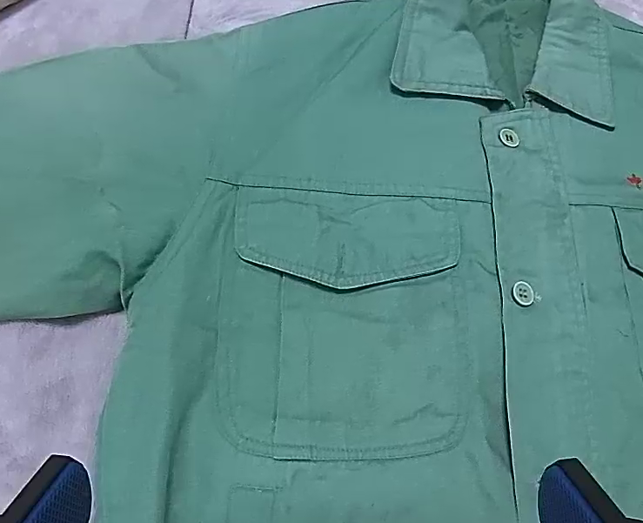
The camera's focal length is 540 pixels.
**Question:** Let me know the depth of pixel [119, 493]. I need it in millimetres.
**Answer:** Estimated at 248 millimetres.

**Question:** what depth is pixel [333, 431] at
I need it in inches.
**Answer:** Estimated at 10.7 inches.

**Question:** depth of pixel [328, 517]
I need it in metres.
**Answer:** That's 0.249 metres.

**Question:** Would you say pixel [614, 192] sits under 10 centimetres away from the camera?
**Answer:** no

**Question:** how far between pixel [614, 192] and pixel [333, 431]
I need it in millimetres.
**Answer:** Somewhere around 252 millimetres.

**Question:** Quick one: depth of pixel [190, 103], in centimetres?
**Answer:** Pixel [190, 103] sits about 35.8 centimetres away.

